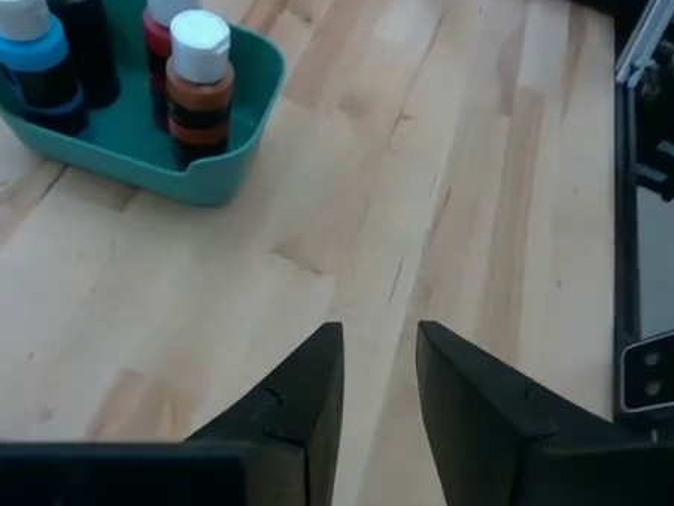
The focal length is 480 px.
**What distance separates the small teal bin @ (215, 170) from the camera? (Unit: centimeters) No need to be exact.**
26cm

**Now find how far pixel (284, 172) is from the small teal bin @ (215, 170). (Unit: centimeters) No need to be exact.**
7cm

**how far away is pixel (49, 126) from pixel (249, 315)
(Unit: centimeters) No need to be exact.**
15cm

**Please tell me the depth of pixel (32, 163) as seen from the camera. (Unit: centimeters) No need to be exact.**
28cm

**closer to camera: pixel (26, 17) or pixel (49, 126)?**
pixel (26, 17)

